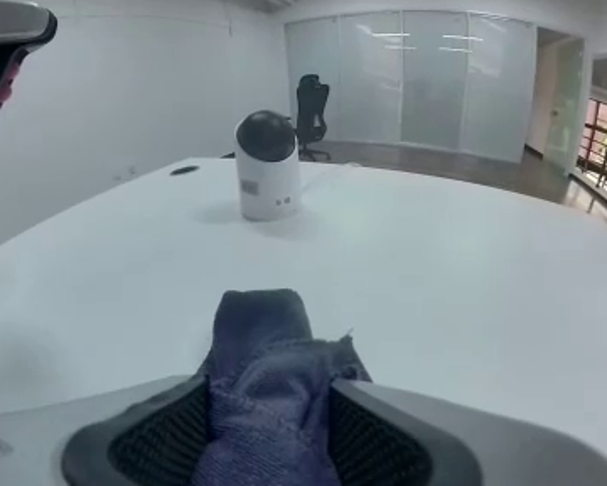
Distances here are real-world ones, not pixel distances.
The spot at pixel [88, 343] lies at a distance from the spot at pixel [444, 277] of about 0.282 meters.
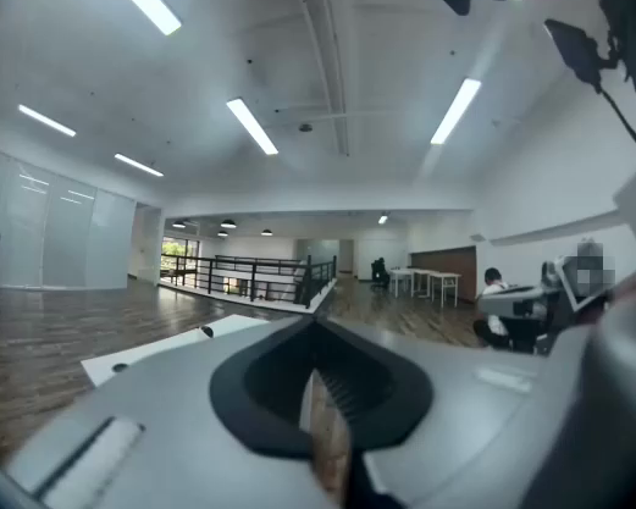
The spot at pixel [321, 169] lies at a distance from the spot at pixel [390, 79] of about 2.118 meters.
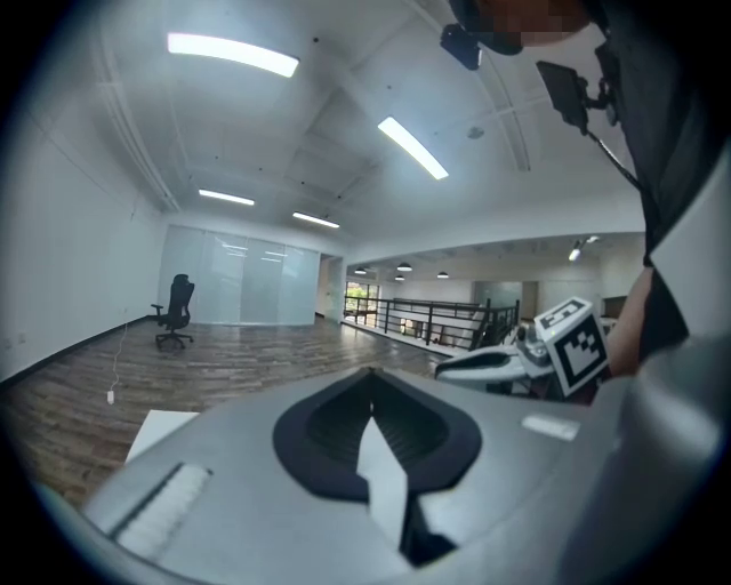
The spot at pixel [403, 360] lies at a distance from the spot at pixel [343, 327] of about 2.681 meters.
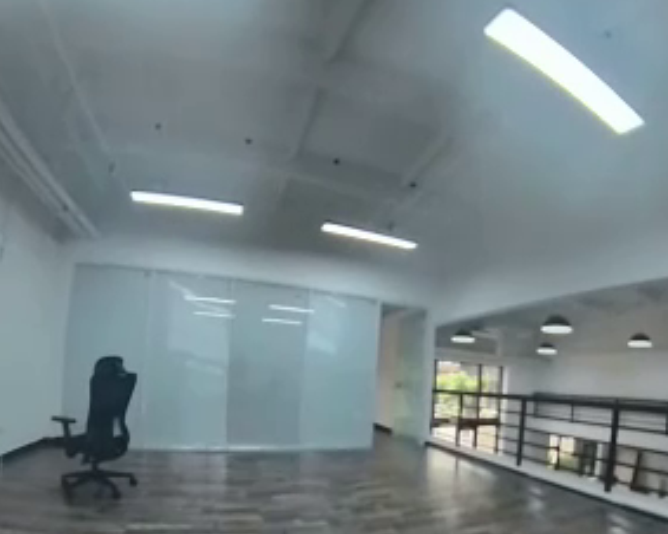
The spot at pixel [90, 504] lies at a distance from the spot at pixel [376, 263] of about 4.683 meters.
